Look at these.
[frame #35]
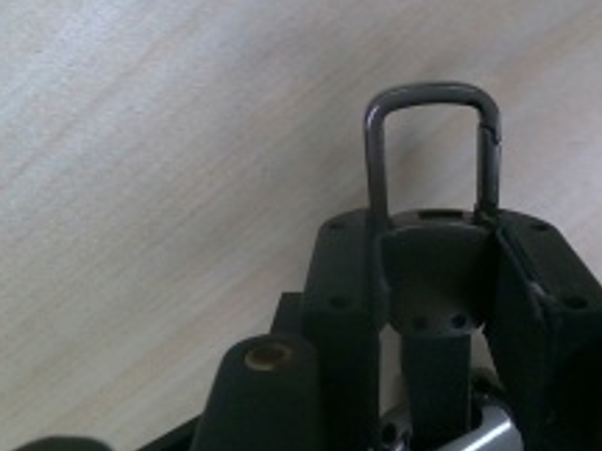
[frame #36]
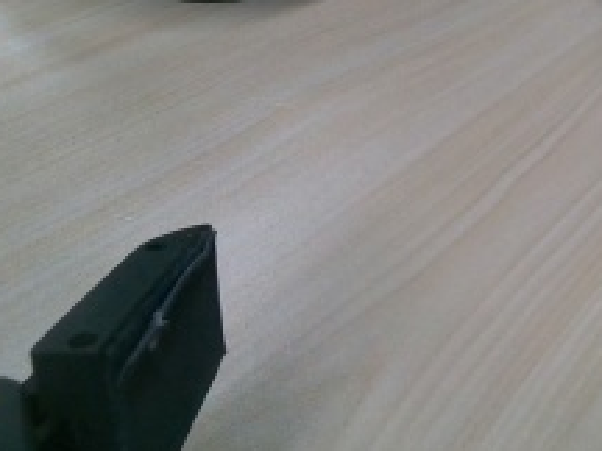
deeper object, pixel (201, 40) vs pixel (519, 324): pixel (201, 40)
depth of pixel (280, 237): 166 millimeters
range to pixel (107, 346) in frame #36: 69 millimeters
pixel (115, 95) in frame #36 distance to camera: 178 millimeters
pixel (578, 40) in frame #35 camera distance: 119 millimeters
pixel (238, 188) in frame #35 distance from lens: 126 millimeters
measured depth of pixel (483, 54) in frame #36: 224 millimeters
